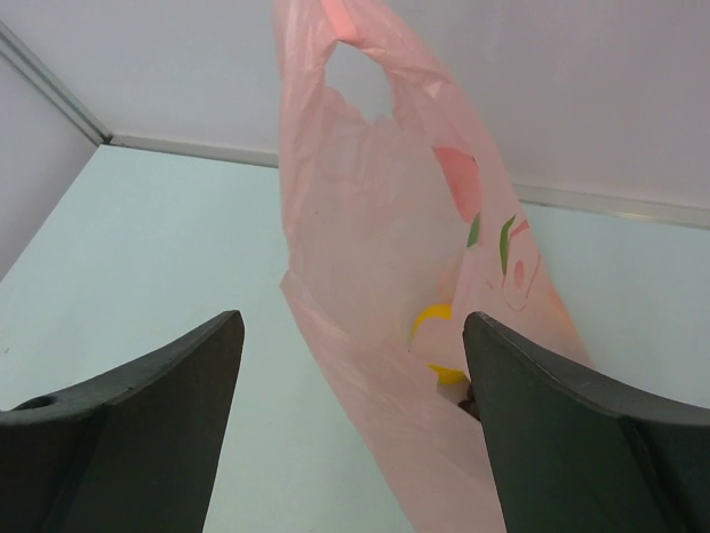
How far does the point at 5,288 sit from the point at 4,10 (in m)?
0.399

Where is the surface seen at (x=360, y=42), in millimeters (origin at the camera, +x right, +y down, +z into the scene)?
(2, -87, 174)

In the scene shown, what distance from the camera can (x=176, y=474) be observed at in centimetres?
9.8

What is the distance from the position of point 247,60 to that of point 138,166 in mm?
328

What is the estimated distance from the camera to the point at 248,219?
0.645m

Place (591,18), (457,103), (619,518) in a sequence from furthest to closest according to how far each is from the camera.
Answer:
(591,18) > (457,103) > (619,518)

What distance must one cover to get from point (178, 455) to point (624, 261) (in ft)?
1.704

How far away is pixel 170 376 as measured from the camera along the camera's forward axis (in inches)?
3.72

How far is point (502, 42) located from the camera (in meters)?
0.412

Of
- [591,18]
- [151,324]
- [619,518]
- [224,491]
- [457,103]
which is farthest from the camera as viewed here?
[151,324]

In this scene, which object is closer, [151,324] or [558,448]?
[558,448]

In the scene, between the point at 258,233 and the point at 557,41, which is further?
the point at 258,233

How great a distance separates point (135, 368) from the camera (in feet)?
0.316

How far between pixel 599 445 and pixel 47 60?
2.888 feet

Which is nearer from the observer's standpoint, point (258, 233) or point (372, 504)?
point (372, 504)

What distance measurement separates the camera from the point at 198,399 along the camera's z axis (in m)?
0.110

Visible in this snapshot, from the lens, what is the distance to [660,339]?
44.8cm

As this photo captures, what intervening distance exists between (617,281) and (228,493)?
47.1cm

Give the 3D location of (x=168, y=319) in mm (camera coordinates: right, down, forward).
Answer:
(-247, 69, 593)

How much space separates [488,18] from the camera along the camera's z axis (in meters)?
0.397

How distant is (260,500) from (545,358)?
44.0cm

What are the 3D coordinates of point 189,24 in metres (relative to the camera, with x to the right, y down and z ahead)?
(-0.195, -0.284, 0.523)

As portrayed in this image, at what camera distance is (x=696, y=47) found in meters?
0.361
